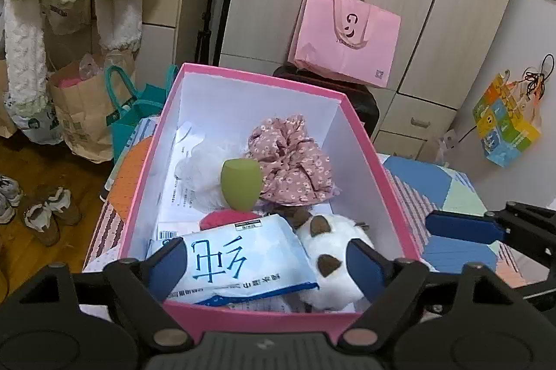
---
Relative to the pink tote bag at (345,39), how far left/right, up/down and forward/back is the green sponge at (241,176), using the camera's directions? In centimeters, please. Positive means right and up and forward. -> (-27.0, -40.1, -60.7)
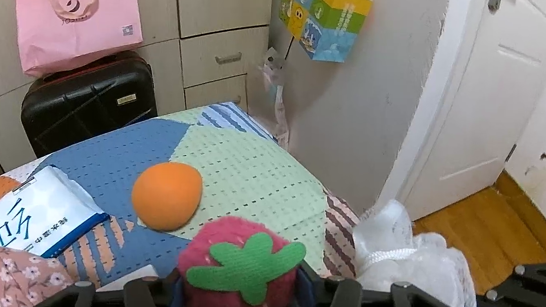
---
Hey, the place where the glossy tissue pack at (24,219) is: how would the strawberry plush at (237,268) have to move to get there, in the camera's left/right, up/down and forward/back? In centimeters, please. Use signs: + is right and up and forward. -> (-14.6, 1.3, 4.8)
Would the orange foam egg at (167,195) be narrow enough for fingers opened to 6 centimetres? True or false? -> True
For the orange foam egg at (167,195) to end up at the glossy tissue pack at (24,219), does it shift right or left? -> left
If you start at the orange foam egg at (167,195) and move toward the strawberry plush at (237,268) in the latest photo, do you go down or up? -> down
